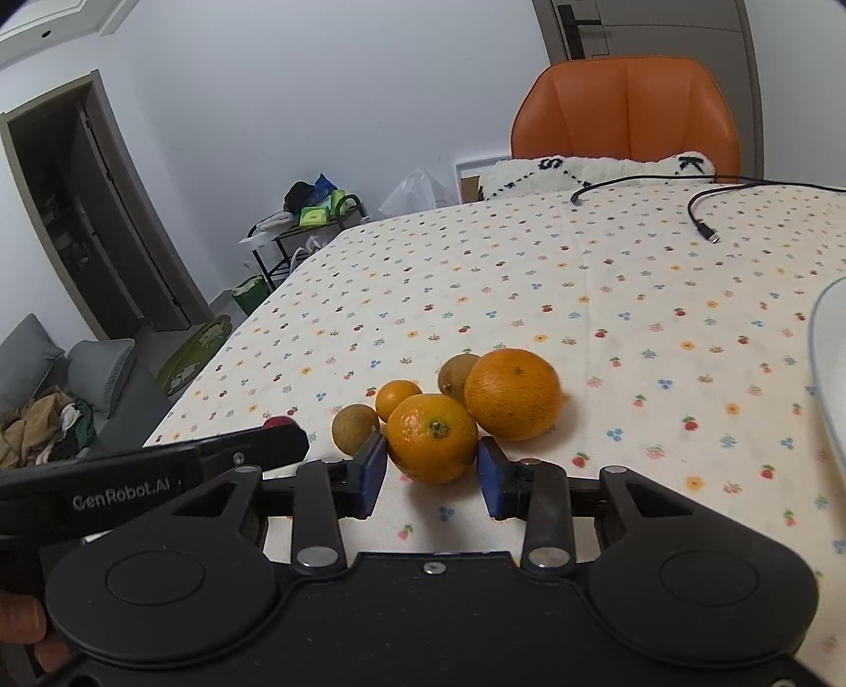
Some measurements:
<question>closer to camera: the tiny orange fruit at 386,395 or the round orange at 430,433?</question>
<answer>round orange</answer>
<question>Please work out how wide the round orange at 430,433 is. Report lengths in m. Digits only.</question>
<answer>0.031</answer>
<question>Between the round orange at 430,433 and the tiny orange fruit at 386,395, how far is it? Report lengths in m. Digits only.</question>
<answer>0.073</answer>
